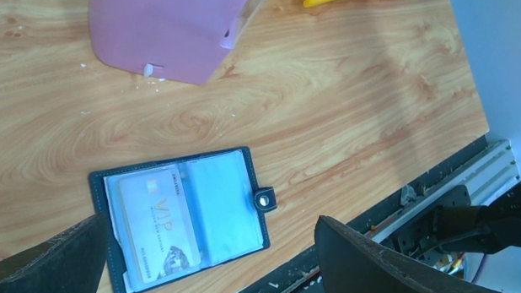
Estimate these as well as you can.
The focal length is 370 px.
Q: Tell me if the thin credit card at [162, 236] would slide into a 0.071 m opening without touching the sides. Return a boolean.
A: true
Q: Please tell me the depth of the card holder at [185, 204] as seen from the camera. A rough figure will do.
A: I'd say 32 cm.
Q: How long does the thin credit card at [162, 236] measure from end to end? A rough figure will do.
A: 9 cm.
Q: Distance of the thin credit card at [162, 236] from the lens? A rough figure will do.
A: Depth: 30 cm.
